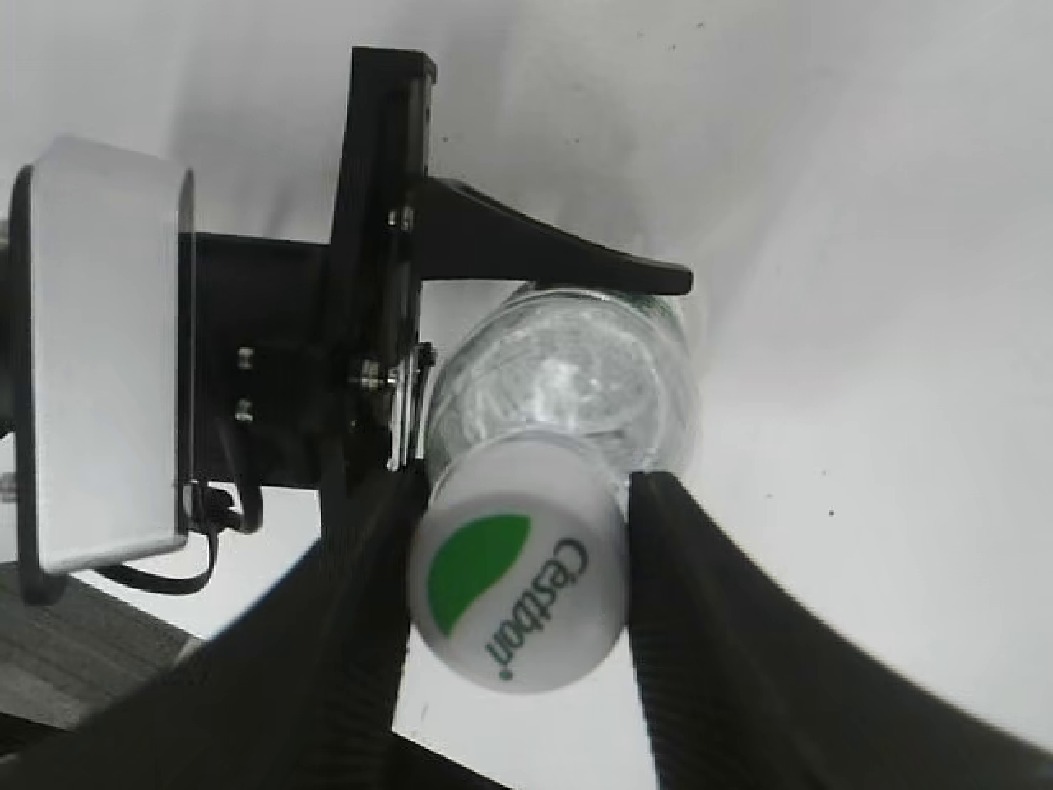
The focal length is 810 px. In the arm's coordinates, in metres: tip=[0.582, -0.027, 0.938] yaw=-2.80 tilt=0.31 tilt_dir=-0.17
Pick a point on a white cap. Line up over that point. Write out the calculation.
White cap: pixel (519, 570)
Going straight down, the gripper lands at: (522, 534)
Error right in the picture ≈ 0.005 m
Error up in the picture ≈ 0.004 m
Picture right, in the arm's axes = (cos(yaw), sin(yaw)) = (cos(-2.80), sin(-2.80)) = (-0.942, -0.335)
Picture up, in the arm's axes = (-sin(yaw), cos(yaw)) = (0.335, -0.942)
Move = error right × picture right + error up × picture up = 0.005 × (-0.942, -0.335) + 0.004 × (0.335, -0.942) = (-0.003, -0.005) m
Target = tip + move = (0.582, -0.027) + (-0.003, -0.005) = (0.579, -0.032) m
Length of the move = √((-0.003)² + (-0.005)²) = 0.006 m
Already lined up (within 0.02 m)? 0.006 < 0.02, so yes
